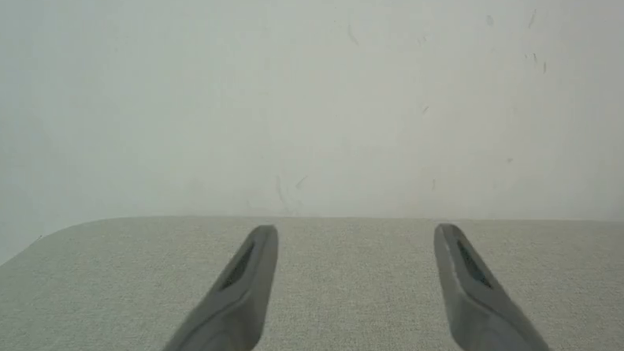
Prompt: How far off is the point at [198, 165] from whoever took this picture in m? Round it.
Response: Its depth is about 0.67 m.

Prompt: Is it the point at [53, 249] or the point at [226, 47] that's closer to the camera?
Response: The point at [53, 249], it seems.

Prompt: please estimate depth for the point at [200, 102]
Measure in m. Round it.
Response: About 0.63 m from the camera.

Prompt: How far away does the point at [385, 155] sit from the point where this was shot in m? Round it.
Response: Roughly 0.63 m from the viewpoint.

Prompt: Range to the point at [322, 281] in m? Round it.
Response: Somewhere near 0.37 m.

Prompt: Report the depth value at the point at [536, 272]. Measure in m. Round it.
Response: Depth: 0.35 m.

